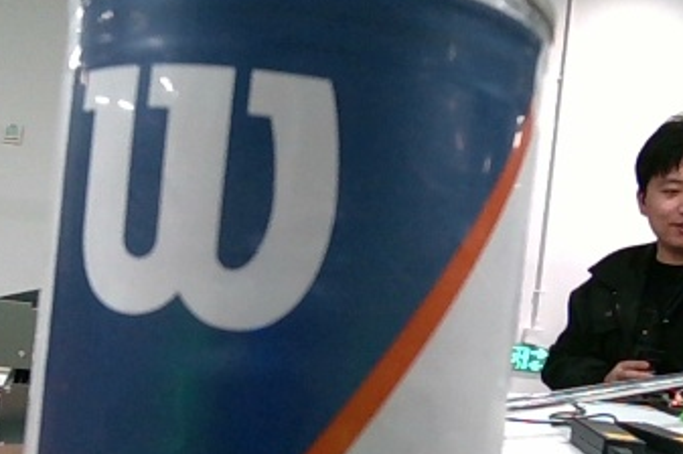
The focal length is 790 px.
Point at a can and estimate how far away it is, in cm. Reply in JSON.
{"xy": [280, 296], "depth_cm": 9.2}
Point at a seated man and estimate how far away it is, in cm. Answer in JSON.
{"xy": [671, 303], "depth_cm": 143.2}
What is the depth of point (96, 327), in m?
0.10
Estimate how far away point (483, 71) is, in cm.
9.9
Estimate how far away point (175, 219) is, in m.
0.09
